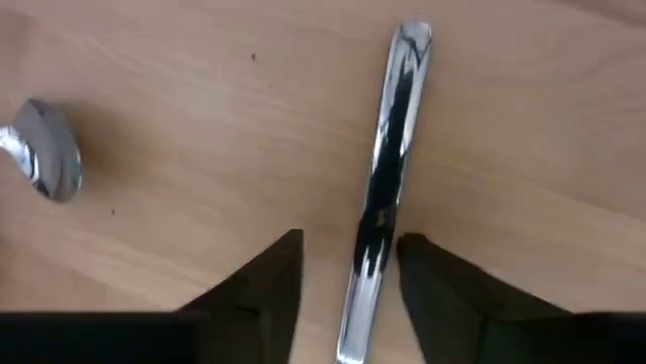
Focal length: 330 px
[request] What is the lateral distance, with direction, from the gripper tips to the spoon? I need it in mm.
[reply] left 91
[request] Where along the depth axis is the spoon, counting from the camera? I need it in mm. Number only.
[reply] 94
